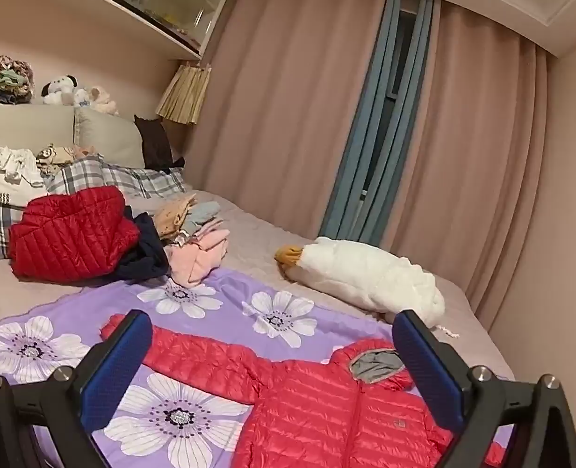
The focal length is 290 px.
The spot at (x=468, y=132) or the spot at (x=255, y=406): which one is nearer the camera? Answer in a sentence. Out of the spot at (x=468, y=132) and the spot at (x=255, y=406), closest to the camera is the spot at (x=255, y=406).
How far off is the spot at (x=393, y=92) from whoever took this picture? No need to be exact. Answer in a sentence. Measured from the camera, the spot at (x=393, y=92) is 143 cm away.
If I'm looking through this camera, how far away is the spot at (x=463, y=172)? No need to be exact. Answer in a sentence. Relative to the camera, the spot at (x=463, y=172) sits at a depth of 133 cm.
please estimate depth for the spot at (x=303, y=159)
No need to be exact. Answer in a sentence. The spot at (x=303, y=159) lies at roughly 158 cm from the camera.
